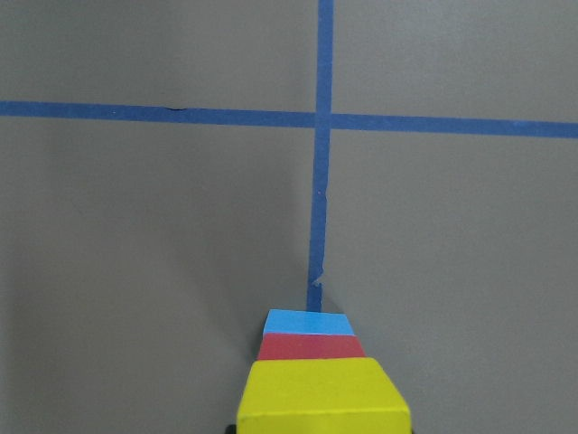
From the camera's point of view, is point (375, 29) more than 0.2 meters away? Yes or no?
yes
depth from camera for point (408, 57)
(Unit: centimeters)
approximately 26.9 centimeters
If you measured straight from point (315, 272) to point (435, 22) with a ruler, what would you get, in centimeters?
approximately 17.8 centimeters
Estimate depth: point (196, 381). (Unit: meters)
approximately 0.276 meters
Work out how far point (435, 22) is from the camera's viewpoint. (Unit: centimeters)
approximately 26.8 centimeters
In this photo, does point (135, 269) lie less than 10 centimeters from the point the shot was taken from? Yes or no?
no
